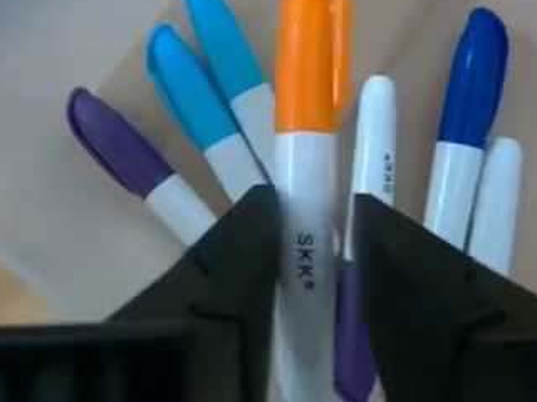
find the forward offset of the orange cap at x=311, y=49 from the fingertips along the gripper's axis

1.3 centimetres

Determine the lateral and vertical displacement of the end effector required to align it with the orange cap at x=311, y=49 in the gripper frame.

0.1 centimetres left and 3.1 centimetres up

